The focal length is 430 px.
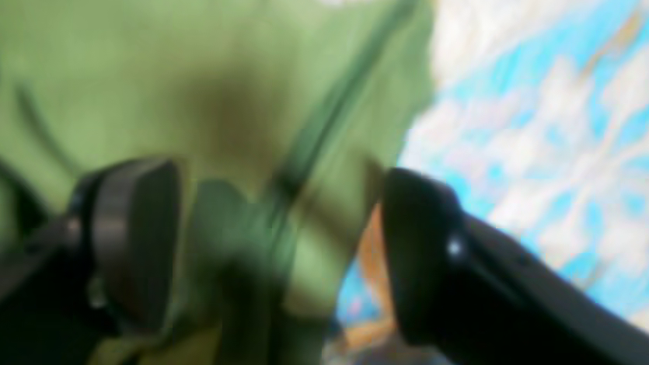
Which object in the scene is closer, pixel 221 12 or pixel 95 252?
pixel 95 252

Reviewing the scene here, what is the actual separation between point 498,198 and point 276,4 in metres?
0.092

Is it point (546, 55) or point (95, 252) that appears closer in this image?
point (95, 252)

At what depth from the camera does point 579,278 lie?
0.140 m

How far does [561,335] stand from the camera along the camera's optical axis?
0.203ft

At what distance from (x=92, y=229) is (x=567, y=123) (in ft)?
0.438

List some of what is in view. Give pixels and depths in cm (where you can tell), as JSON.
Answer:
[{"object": "t-shirt", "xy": [124, 46]}, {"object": "table", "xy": [591, 125], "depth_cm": 13.7}]

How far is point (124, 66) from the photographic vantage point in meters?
0.135

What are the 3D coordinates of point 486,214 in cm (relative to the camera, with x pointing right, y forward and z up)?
(5.0, 14.2, -1.1)

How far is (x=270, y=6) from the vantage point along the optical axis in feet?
0.439

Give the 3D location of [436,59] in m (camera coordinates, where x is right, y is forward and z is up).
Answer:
(0.034, 0.140, 0.038)

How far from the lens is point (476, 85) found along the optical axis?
0.140m

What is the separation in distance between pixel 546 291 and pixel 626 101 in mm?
92

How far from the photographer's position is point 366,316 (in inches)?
5.56

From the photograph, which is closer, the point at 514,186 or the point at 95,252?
the point at 95,252

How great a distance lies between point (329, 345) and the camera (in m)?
0.140

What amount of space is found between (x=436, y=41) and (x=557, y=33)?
33 mm

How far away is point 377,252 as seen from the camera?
12.8cm
